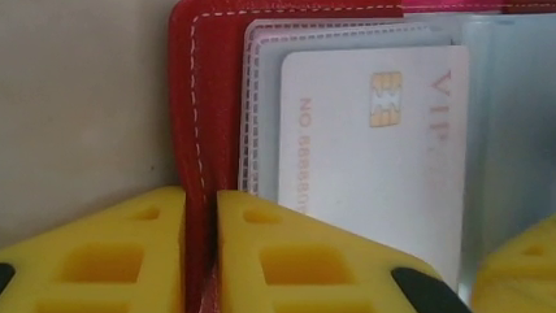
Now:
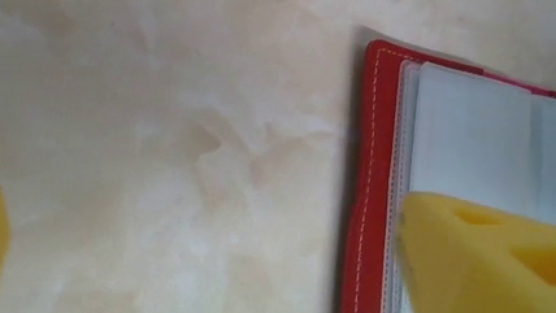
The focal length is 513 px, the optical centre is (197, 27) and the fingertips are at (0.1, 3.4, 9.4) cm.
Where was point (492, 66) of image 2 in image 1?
out of view
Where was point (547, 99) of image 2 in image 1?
[502, 17]
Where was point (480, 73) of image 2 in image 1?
[395, 2]
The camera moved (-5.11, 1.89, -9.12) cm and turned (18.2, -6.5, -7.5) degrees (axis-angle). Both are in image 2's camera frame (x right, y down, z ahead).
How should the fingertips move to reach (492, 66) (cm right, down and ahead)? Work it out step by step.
Match in image 1: out of view, so can't triangulate
Depth ≈ 20.6 cm
Right of the camera ≈ 12.0 cm
Down from the camera ≈ 1.6 cm
Offset = (right, down, depth) - fingertips = (12.0, 1.6, 20.6) - (0.1, 3.4, 9.4) = (11.9, -1.8, 11.2) cm
Would the fingertips close on that exact spot? no
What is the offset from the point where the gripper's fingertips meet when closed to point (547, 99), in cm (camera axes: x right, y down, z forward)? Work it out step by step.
Match in image 1: (502, 17)
Lens distortion: small
Without the rotation = (502, 17) rotated by (-18.2, 6.5, 7.5) degrees = (597, 242)
Parallax in y = 242 - 99 = 143 px
Pixels from centre = 242 - 27 = 215 px
Depth = (focal length × move down - pixels from centre × move ahead) / parallax = (513 × 1.89 - 215 × (-9.12)) / 143 = (969.57 - (-1960.8)) / 143 = 2930.37 / 143 = 20.5 cm
Right of the camera ≈ 14.2 cm
Down from the camera ≈ 2.9 cm
Offset = (right, down, depth) - fingertips = (14.2, 2.9, 20.5) - (0.1, 3.4, 9.4) = (14.1, -0.5, 11.1) cm
Would the fingertips close on that exact spot? no
